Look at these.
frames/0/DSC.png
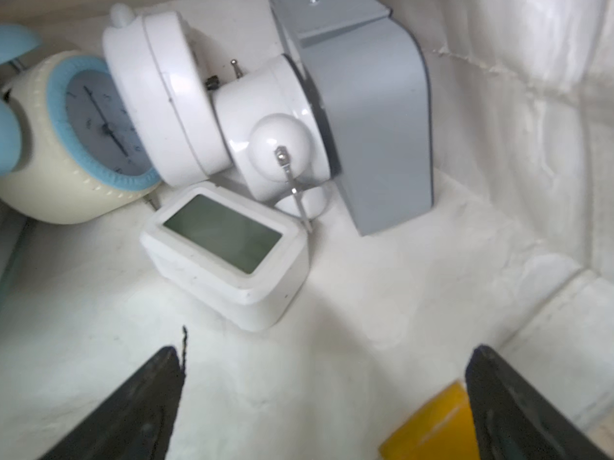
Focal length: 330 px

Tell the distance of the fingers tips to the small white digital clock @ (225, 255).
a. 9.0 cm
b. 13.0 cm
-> a
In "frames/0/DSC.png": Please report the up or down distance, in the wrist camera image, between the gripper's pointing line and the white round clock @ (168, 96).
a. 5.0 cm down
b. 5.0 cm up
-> b
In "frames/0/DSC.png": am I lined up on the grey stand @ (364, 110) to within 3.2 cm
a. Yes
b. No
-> b
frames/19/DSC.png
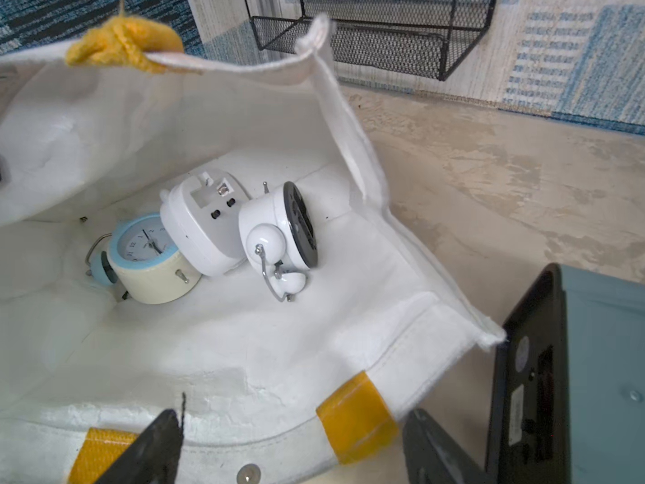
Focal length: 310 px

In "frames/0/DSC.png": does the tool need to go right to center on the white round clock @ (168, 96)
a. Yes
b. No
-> b
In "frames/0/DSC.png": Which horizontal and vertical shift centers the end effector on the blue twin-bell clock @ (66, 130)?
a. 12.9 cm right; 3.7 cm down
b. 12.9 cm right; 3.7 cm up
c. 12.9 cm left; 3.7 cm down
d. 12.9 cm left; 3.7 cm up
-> d
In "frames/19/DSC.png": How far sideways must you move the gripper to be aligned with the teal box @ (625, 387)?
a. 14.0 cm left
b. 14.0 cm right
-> b
